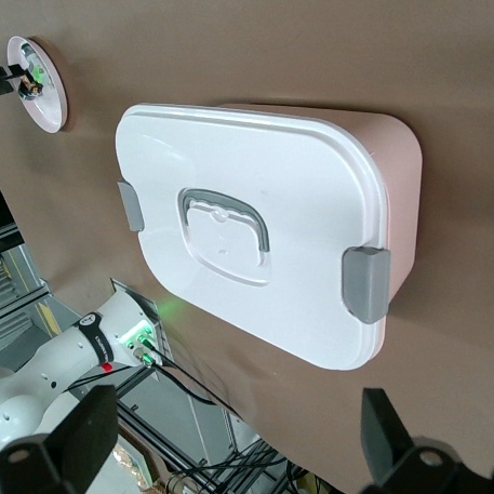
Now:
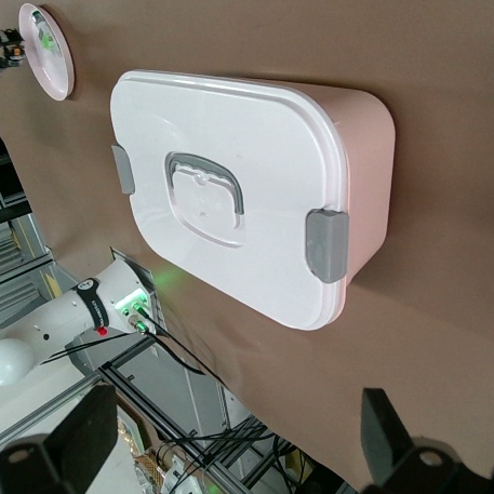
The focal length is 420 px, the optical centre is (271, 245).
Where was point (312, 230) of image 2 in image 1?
[350, 269]
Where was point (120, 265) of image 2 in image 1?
[122, 296]
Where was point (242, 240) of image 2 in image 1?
[267, 278]
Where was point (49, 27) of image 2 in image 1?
[39, 59]
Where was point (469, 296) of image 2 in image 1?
out of view
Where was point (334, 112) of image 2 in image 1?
[367, 143]
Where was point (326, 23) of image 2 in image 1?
[342, 45]
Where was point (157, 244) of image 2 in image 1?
[169, 282]
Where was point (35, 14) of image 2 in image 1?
[24, 47]
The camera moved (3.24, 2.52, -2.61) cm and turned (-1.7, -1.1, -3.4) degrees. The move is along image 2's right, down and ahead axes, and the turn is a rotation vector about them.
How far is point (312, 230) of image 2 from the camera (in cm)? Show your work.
Same point in image 1: (350, 269)
Lens distortion: small
With the camera's turn undone = (350, 269) rotated by (1.7, 1.1, 3.4) degrees = (357, 261)
Shift in x = 357 - 312 = 45 px
Pixels from centre = 357 - 271 = 86 px
Depth = (focal length * move right - pixels from centre * move ahead) / shift = (420 * 3.24 - 86 * (-2.61)) / 45 = (1360.8 - (-224.46)) / 45 = 1585.26 / 45 = 35.2 cm
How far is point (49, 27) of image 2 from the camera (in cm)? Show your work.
Same point in image 1: (39, 59)
Lens distortion: small
With the camera's turn undone = (39, 59) rotated by (1.7, 1.1, 3.4) degrees = (58, 33)
Shift in x = 58 - 49 = 9 px, too small to triangulate
Estimated depth ~ 80.2 cm
